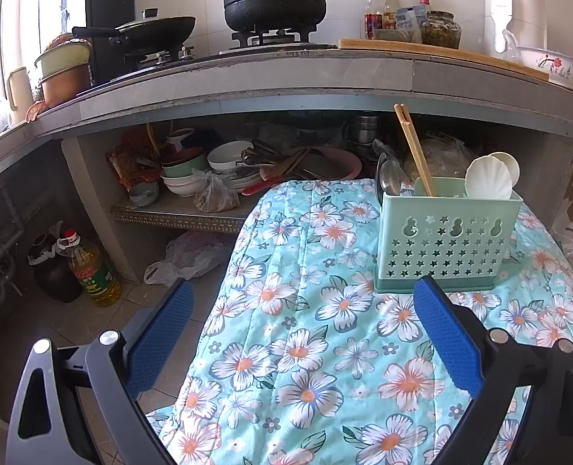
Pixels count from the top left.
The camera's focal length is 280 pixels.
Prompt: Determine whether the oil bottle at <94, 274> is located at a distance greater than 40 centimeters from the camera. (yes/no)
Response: yes

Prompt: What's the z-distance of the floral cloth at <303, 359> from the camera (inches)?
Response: 11.5

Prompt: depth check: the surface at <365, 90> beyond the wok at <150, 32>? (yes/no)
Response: no

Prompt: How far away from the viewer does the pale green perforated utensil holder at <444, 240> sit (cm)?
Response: 29.6

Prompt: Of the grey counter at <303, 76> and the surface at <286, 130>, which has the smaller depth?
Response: grey counter at <303, 76>

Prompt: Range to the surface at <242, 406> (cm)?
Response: 24.0

